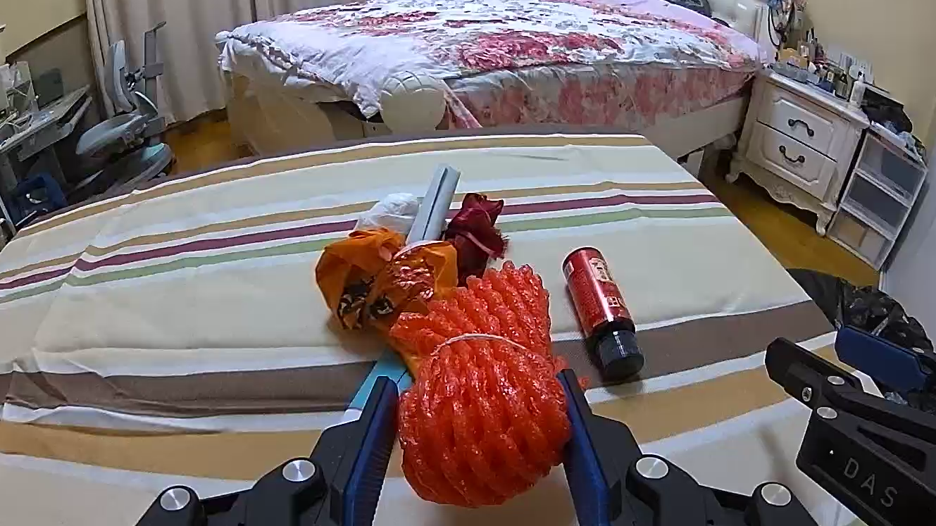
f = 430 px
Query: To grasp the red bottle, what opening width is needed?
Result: 24 millimeters
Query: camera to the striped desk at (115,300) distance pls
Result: 220 millimeters
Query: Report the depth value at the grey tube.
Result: 233 millimeters
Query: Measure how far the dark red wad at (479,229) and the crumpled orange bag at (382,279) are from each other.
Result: 67 millimeters
